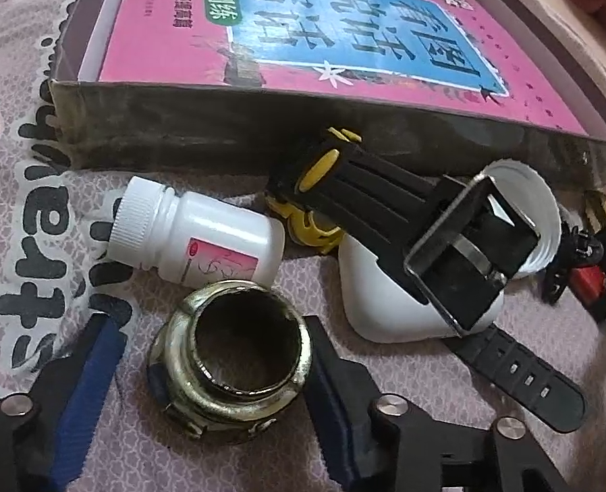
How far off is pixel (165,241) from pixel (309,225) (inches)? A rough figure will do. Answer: ~2 inches.
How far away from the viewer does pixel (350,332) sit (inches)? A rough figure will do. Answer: ~5 inches.
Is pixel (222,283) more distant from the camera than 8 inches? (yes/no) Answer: No.
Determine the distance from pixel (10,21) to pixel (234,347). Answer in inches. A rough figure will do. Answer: ~8 inches.
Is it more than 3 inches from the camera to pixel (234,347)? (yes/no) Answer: Yes.
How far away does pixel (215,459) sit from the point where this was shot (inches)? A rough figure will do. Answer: ~4 inches.
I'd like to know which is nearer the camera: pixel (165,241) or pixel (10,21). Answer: Pixel (165,241).
